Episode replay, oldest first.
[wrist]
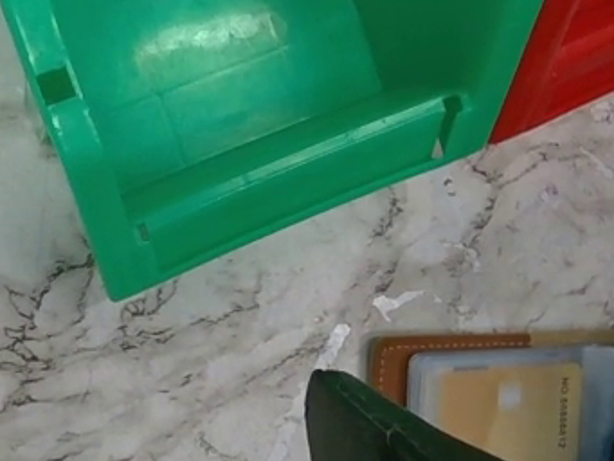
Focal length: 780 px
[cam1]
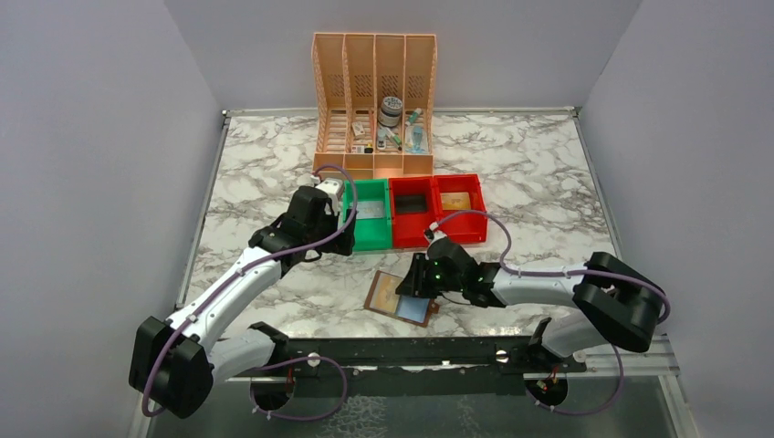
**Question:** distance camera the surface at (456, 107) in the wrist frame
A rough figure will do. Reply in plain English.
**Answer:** Relative to the camera, the surface at (456, 107) in the wrist frame sits at a depth of 23 cm.

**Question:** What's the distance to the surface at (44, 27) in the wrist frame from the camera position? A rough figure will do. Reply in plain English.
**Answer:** The surface at (44, 27) in the wrist frame appears at a camera distance of 16 cm.

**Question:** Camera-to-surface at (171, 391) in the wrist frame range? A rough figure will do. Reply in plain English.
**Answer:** The surface at (171, 391) in the wrist frame lies at roughly 25 cm from the camera.

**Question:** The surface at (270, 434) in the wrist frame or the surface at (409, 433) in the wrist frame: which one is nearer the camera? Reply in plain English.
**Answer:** Of the surface at (270, 434) in the wrist frame and the surface at (409, 433) in the wrist frame, the one in front from the camera's view is the surface at (409, 433) in the wrist frame.

